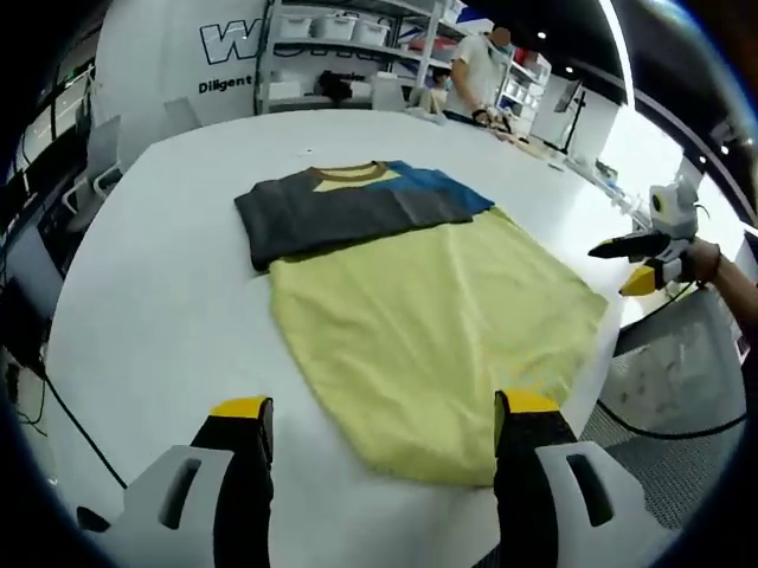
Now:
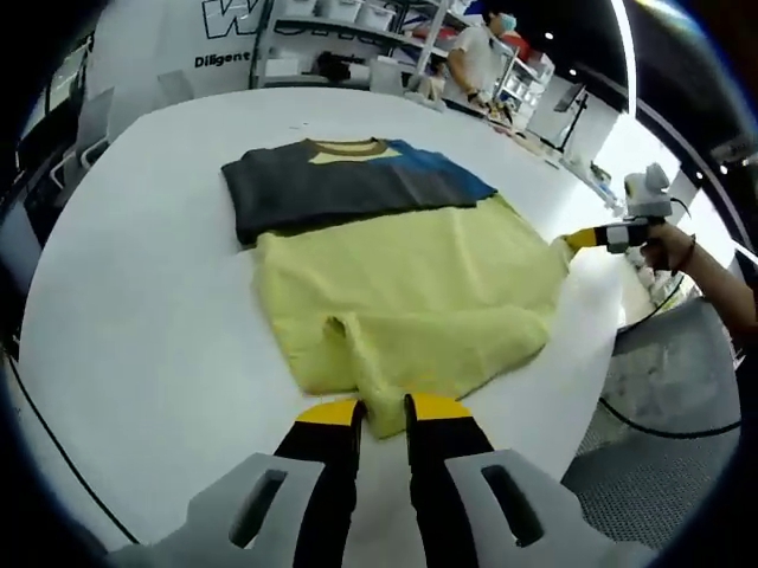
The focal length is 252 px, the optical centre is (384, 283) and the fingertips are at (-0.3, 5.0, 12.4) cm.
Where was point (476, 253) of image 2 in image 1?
[473, 267]
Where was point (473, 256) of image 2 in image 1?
[470, 270]
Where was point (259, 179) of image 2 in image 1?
[269, 210]
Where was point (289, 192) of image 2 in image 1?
[296, 221]
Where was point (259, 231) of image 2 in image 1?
[272, 259]
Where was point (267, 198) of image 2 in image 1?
[276, 228]
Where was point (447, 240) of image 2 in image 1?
[444, 256]
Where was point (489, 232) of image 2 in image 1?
[486, 245]
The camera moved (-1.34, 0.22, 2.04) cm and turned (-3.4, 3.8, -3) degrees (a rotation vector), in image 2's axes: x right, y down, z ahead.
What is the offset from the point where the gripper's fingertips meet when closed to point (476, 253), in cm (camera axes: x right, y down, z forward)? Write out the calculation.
In image 1: (473, 267)
Lens distortion: small
Corrected for the turn = (473, 267) rotated by (3.4, -3.8, 3) degrees = (456, 257)
Disparity in x = 456 - 476 = -20 px
Pixels from centre = 456 - 384 = 72 px
Depth = (focal length * move right - pixels from centre * move ahead) / disparity = (252 * (-1.34) - 72 * 2.04) / (-20) = (-337.68 - 146.88) / (-20) = -484.56 / (-20) = 24.2 cm
Right of the camera ~ 9.4 cm
Down from the camera ~ -3.0 cm
Offset = (right, down, depth) - fingertips = (9.4, -3.0, 24.2) - (-0.3, 5.0, 12.4) = (9.7, -8.0, 11.8) cm
Between the fingers? no
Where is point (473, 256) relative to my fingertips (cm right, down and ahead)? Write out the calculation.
In image 1: (470, 270)
Lens distortion: small
Corrected for the turn = (470, 270) rotated by (3.4, -3.8, 3) degrees = (453, 259)
Disparity in x = 453 - 473 = -20 px
Pixels from centre = 453 - 384 = 69 px
Depth = (focal length * move right - pixels from centre * move ahead) / disparity = (252 * (-1.34) - 69 * 2.04) / (-20) = (-337.68 - 140.76) / (-20) = -478.44 / (-20) = 23.9 cm
Right of the camera ~ 8.8 cm
Down from the camera ~ -2.7 cm
Offset = (right, down, depth) - fingertips = (8.8, -2.7, 23.9) - (-0.3, 5.0, 12.4) = (9.1, -7.7, 11.5) cm
Between the fingers? no
